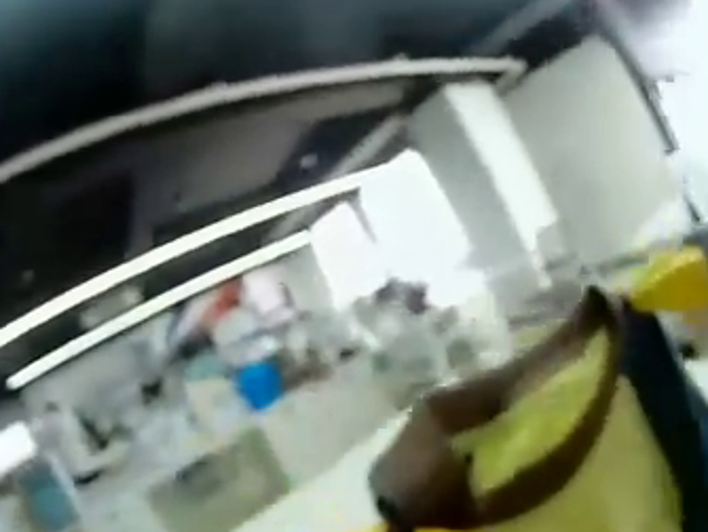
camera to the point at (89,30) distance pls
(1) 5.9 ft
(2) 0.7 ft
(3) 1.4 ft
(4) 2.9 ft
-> 1
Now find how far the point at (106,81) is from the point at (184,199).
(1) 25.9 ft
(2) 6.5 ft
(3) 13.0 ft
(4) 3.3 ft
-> 2
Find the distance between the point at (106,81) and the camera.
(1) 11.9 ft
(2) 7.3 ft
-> 2
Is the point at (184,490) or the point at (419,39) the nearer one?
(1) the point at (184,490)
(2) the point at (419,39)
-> 2
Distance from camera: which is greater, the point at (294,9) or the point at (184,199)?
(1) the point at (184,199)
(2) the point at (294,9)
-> 1
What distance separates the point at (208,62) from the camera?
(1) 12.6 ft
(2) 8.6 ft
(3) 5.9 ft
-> 2
